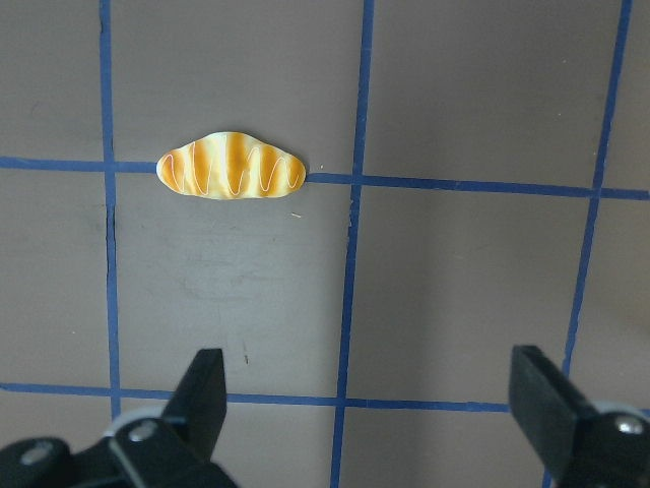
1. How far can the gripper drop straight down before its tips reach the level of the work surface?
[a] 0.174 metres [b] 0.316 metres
b
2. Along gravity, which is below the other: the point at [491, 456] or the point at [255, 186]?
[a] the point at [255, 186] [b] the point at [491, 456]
b
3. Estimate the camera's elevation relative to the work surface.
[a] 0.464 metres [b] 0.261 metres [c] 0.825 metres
a
